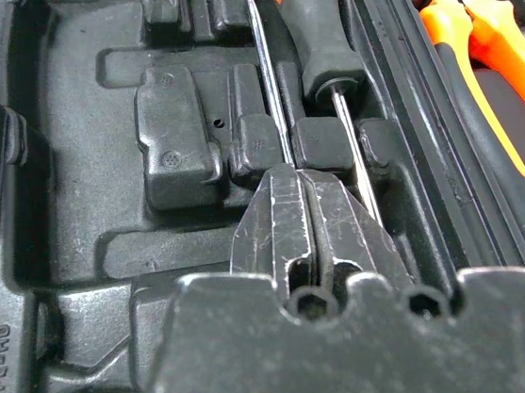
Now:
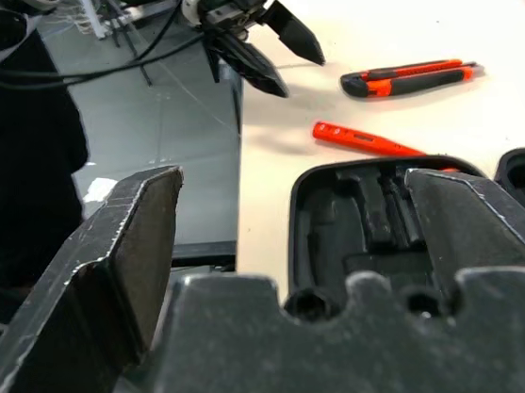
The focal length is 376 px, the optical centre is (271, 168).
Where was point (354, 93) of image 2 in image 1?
out of view
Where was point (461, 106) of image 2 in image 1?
out of view
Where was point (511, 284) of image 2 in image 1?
on the gripper
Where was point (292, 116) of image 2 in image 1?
out of view
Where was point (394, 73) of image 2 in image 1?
out of view
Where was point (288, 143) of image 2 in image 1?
out of view
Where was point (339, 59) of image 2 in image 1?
out of view
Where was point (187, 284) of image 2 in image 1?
on the gripper
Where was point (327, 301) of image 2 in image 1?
on the gripper
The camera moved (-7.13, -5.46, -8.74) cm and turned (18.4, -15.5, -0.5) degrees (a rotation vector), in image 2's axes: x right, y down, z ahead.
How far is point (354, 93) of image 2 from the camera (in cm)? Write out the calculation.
In image 1: out of view, so can't triangulate
Depth by eye ≈ 37.3 cm
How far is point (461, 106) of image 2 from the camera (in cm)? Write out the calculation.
In image 1: out of view, so can't triangulate
Depth by eye ≈ 35.5 cm
